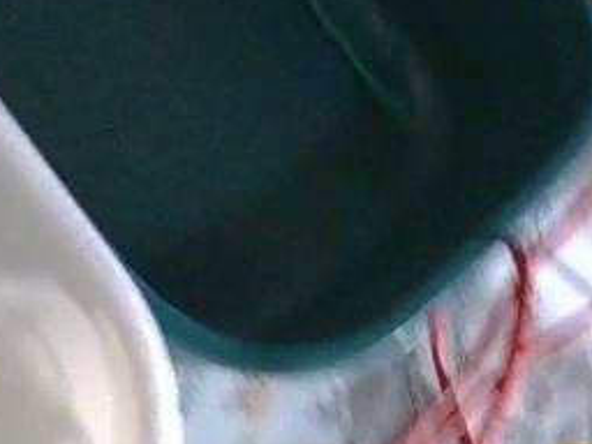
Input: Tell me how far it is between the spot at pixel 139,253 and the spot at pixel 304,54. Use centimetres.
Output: 8.6 centimetres
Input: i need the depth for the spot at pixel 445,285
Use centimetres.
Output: 20.1 centimetres
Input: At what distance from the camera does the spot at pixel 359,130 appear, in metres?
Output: 0.281 metres
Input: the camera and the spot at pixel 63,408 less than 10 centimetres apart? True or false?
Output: false
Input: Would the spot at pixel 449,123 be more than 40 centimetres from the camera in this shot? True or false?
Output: false
